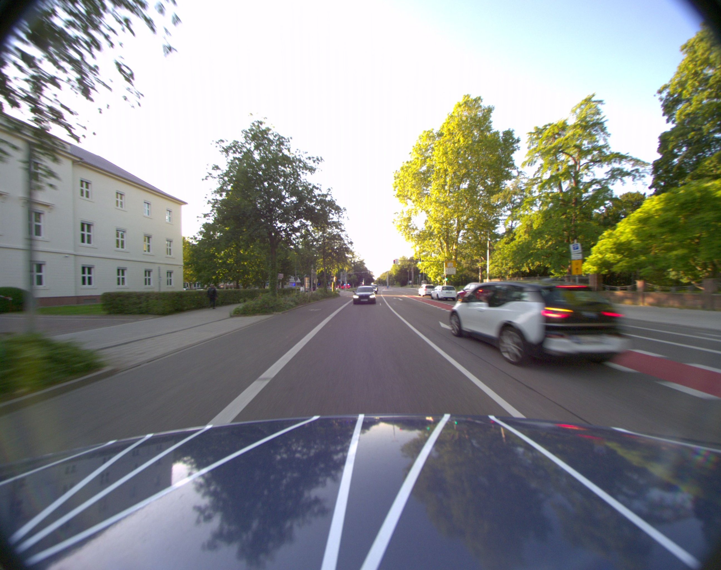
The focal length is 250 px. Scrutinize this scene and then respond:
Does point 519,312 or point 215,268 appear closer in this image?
point 519,312

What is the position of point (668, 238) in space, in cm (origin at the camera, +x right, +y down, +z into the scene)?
(1769, -283, 1463)

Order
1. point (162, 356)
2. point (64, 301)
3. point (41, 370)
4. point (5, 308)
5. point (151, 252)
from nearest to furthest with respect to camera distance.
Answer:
point (41, 370), point (162, 356), point (5, 308), point (64, 301), point (151, 252)

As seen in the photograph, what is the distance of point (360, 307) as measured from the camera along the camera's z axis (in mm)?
18787

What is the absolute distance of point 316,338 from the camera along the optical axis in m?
7.99

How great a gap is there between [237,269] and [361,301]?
14890 mm

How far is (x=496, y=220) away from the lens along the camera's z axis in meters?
34.7

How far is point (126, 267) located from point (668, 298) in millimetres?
43921

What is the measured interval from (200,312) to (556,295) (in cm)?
1801

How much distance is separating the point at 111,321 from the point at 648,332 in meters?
19.2

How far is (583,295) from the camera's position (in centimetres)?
374

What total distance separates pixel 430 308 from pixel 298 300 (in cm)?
1185

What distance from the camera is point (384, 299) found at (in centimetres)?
2599

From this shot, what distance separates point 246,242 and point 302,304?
755 cm

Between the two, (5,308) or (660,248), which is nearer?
(660,248)

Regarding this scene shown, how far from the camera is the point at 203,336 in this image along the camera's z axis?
9.07 m

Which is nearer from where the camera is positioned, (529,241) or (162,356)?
(162,356)

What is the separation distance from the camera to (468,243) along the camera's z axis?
1604 inches

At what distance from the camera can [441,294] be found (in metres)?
24.2

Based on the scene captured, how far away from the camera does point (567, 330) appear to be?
3.51 meters

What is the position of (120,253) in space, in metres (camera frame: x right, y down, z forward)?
(-25.41, -3.60, 26.66)

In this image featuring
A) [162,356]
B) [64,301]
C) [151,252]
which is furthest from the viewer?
[151,252]

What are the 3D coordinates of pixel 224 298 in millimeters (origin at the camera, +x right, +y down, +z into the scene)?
(-11003, 851, 20207)
